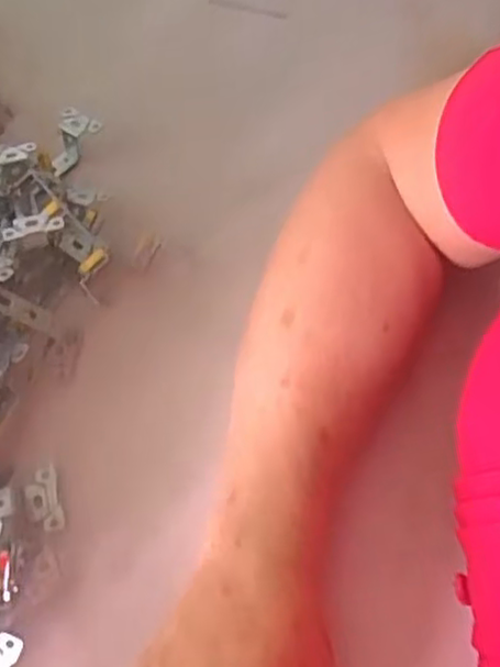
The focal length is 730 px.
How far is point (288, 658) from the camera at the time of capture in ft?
1.039

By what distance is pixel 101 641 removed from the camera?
0.361 metres

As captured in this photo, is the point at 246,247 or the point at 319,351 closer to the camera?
the point at 319,351

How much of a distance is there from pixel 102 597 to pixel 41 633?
0.033 meters

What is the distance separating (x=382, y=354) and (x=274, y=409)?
61 mm

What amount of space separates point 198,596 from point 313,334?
13.2 centimetres

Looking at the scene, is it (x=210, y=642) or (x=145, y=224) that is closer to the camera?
(x=210, y=642)

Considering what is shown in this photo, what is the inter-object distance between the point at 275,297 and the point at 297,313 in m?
0.019

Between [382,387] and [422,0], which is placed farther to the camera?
[422,0]

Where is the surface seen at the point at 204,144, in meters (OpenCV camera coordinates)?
(-0.033, -0.137, 0.520)

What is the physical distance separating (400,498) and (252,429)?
3.55 inches

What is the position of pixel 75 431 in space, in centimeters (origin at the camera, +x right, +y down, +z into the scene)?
(-9.6, 5.2, 39.7)

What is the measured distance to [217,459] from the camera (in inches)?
16.19

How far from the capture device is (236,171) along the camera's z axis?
0.492 metres

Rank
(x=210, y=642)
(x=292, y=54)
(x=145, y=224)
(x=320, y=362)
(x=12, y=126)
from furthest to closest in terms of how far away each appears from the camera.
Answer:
1. (x=292, y=54)
2. (x=12, y=126)
3. (x=145, y=224)
4. (x=320, y=362)
5. (x=210, y=642)

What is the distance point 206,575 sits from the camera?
343 millimetres

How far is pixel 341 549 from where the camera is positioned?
0.383 m

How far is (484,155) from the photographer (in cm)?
33.5

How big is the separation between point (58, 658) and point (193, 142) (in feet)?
1.110

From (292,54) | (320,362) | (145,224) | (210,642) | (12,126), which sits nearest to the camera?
(210,642)

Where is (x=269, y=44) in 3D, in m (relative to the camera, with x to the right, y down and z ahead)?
(0.014, -0.220, 0.543)

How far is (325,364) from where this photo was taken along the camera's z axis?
0.357 metres

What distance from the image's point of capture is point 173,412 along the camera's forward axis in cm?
41.4
